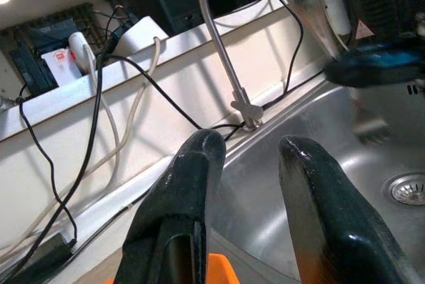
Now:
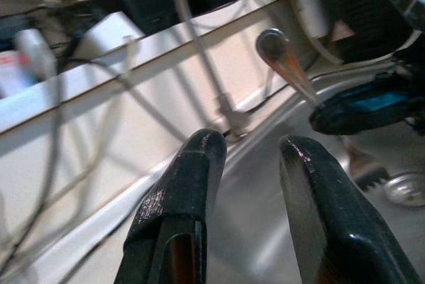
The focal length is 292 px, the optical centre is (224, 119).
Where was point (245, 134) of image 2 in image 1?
[257, 126]
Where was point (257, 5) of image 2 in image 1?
[281, 3]
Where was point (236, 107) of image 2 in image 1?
[255, 100]
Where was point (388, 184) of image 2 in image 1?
[392, 184]
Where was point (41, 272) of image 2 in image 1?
[82, 224]
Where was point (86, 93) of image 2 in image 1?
[121, 84]
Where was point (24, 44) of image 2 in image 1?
[74, 44]
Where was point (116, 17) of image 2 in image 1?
[146, 21]
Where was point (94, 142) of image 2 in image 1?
[126, 126]
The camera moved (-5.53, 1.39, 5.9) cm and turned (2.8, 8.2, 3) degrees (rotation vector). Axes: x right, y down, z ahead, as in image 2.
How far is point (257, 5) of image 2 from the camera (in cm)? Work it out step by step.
Same point in image 1: (281, 3)
Lens distortion: small
Without the rotation = (281, 3) rotated by (-2.8, -8.2, -3) degrees = (232, 19)
Disparity in x = 232 - 257 = -25 px
Pixels from centre = 232 - 224 = 8 px
Depth = (focal length * move right - pixels from centre * move ahead) / disparity = (292 * (-5.53) - 8 * 5.9) / (-25) = (-1614.76 - 47.2) / (-25) = -1661.96 / (-25) = 66.5 cm
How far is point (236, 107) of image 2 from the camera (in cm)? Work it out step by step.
Same point in image 1: (255, 100)
Lens distortion: small
Without the rotation = (255, 100) rotated by (-2.8, -8.2, -3) degrees = (212, 114)
Disparity in x = 212 - 236 = -24 px
Pixels from centre = 212 - 224 = -12 px
Depth = (focal length * move right - pixels from centre * move ahead) / disparity = (292 * (-5.53) - (-12) * 5.9) / (-24) = (-1614.76 - (-70.8)) / (-24) = -1543.96 / (-24) = 64.3 cm
